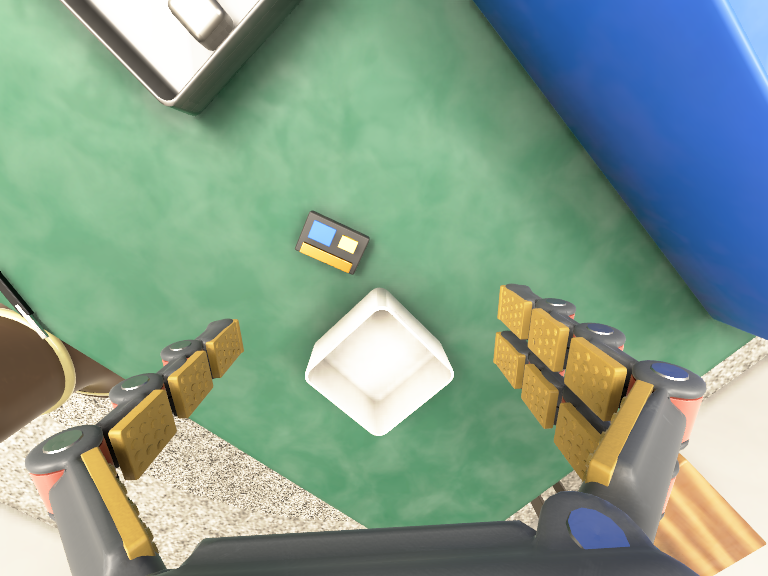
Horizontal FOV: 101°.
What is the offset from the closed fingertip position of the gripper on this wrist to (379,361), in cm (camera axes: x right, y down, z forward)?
(0.3, 4.8, 13.6)

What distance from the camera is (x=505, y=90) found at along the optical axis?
0.786ft

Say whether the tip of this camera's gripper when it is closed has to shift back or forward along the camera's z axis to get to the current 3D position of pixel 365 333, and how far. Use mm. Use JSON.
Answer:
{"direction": "forward", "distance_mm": 126}

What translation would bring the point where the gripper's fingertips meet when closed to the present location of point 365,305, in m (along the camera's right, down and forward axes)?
(-0.008, -0.007, 0.092)

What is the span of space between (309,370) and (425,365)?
0.361ft

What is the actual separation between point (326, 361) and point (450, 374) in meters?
0.113

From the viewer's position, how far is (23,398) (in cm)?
55.3

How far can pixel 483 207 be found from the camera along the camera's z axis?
0.873 feet

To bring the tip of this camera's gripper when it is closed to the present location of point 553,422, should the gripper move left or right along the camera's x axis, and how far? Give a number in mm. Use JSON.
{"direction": "right", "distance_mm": 74}

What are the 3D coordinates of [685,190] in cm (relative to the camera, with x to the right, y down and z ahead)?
(19.2, -6.2, 20.3)

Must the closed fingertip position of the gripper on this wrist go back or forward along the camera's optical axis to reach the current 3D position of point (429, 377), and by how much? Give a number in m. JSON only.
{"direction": "forward", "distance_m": 0.114}

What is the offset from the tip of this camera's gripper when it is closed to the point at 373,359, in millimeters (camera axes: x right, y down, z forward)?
(-3, 46, 135)

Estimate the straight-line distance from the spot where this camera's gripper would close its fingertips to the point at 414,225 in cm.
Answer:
12.9

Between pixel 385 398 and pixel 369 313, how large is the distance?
11.5 cm

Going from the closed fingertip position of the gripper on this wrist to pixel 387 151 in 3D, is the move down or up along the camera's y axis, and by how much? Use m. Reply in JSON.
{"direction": "up", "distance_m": 0.128}

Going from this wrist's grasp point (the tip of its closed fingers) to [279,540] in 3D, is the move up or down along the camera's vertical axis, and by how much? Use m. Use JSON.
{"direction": "down", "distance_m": 0.017}

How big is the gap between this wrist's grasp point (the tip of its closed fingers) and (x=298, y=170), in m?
0.152

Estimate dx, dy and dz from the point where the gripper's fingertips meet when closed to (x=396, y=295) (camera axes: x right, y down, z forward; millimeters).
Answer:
(18, -15, 119)

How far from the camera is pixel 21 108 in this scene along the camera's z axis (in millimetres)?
228

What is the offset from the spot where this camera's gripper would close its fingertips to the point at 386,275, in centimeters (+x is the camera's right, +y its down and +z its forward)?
(0.9, -3.2, 11.3)
